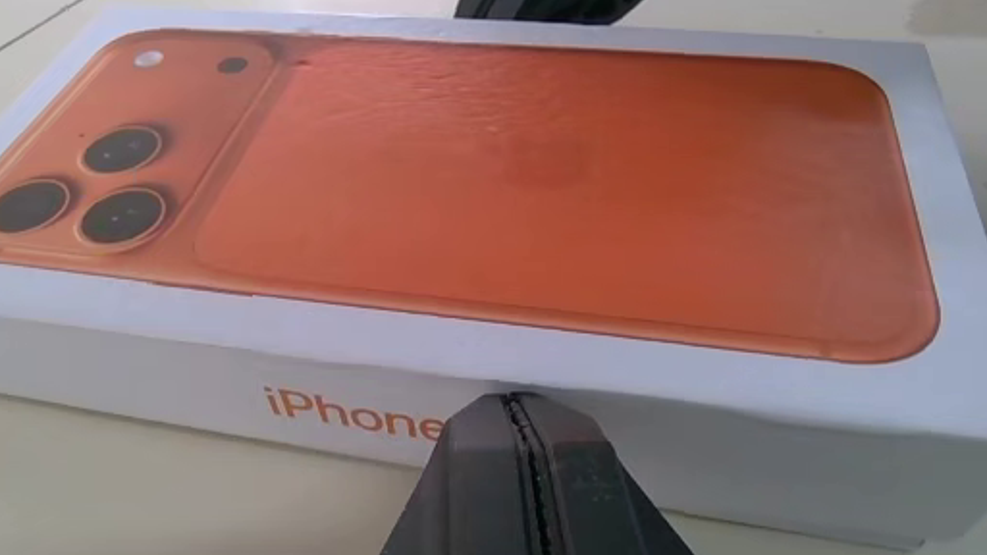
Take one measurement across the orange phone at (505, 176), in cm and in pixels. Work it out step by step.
Real size ≈ 15.3 cm
Opposite edges: (31, 125), (917, 221)
Size in the image = sqrt((917 - 31)^2 + (221 - 125)^2) = 891 px
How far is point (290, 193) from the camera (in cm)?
12.1
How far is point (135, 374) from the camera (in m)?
0.114
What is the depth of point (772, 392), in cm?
9.0
